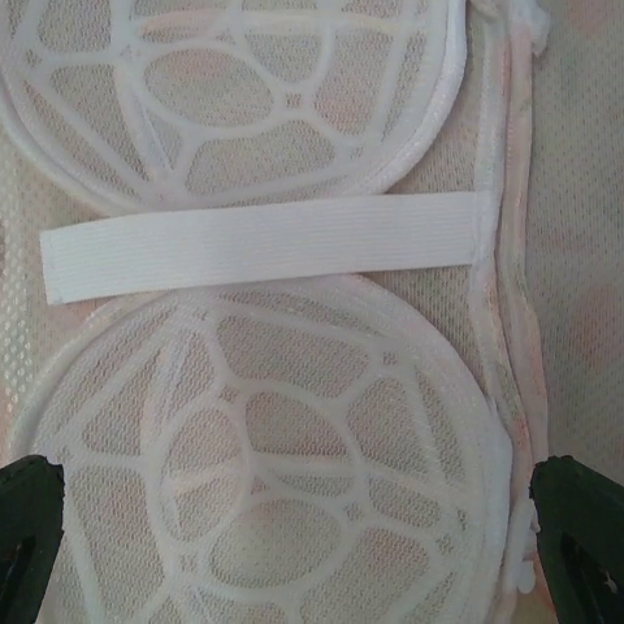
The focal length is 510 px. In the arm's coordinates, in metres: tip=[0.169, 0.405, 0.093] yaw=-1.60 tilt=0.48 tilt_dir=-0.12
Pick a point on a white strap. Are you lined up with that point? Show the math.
White strap: pixel (377, 233)
Where the gripper would land: (287, 411)
Offset right in the image ≈ 0.031 m
Offset up in the image ≈ 0.062 m
Image right, in the arm's axes = (cos(yaw), sin(yaw)) = (cos(-1.60), sin(-1.60)) = (-0.029, -1.000)
Image up, in the arm's axes = (-sin(yaw), cos(yaw)) = (1.000, -0.029)
Move = offset right × image right + offset up × image up = 0.031 × (-0.029, -1.000) + 0.062 × (1.000, -0.029) = (0.061, -0.033) m
Goal = tip + move = (0.169, 0.405) + (0.061, -0.033) = (0.230, 0.372) m
Length of the move = √(0.061² + (-0.033)²) = 0.069 m
Lined up (within 0.02 m)? 0.069 ≥ 0.02, so no
